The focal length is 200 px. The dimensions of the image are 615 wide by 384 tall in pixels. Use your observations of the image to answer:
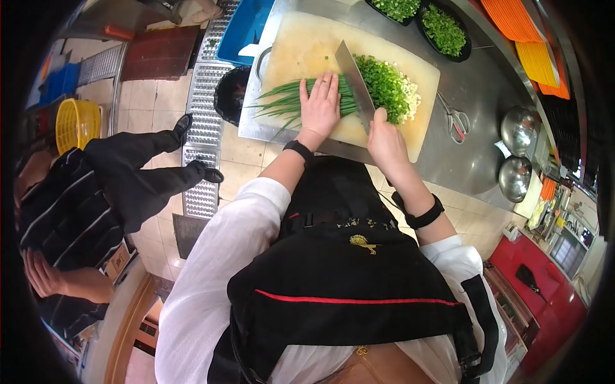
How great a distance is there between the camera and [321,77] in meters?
0.367

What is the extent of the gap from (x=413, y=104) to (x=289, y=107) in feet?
1.016

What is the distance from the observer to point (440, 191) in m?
1.450

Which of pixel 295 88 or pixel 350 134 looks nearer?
pixel 295 88

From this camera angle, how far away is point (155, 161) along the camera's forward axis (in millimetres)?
1097

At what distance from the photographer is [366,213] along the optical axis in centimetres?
32.9

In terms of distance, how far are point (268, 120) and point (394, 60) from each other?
1.142 feet

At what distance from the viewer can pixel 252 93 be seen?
0.394 m

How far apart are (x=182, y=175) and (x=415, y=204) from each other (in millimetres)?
1081

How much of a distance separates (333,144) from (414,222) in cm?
26.4

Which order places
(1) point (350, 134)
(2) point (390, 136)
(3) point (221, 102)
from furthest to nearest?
1. (3) point (221, 102)
2. (1) point (350, 134)
3. (2) point (390, 136)

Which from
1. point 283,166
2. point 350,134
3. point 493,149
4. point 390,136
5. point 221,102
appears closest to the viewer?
point 390,136

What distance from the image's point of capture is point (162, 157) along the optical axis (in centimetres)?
110.3

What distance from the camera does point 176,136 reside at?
3.006 feet

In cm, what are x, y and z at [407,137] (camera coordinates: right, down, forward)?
(25.2, -14.5, 46.2)

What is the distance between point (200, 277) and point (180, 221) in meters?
1.496

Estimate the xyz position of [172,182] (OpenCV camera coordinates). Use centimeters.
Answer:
(-70.4, -4.5, 79.9)

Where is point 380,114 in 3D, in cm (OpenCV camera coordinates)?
(12.0, -13.7, 31.4)

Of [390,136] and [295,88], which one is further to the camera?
[295,88]

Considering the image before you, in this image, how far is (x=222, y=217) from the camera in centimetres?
26.0

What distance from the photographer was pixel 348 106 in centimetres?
40.8

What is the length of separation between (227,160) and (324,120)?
1.020 meters

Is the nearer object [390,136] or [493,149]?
[390,136]
